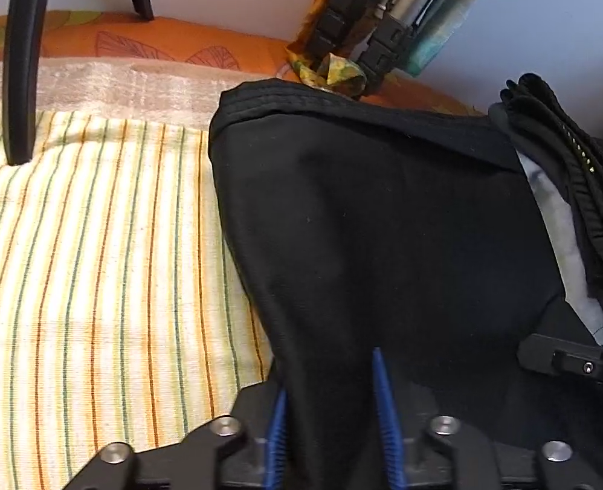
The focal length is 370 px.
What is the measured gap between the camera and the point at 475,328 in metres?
0.17

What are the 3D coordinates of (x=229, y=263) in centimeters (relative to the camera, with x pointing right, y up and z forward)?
(-2.7, -0.7, 13.8)

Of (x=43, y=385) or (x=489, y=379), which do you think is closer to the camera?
(x=43, y=385)

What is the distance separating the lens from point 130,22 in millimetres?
212

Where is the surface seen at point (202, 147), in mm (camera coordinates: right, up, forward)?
(-46, 45, 163)

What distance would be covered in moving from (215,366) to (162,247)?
0.154 ft

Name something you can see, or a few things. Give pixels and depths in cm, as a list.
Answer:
- striped sheet (40, 281): 10.1 cm

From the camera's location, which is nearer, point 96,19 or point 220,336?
point 220,336

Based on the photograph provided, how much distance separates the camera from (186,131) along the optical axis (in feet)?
0.54

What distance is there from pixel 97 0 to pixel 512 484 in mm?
337

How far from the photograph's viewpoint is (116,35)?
0.646 ft

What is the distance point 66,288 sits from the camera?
0.10 metres

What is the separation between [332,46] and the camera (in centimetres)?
23.6

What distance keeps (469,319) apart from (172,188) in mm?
151

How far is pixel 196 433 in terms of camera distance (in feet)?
0.25

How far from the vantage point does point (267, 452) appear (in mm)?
73

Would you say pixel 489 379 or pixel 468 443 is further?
pixel 489 379

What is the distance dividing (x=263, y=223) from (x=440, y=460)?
94mm
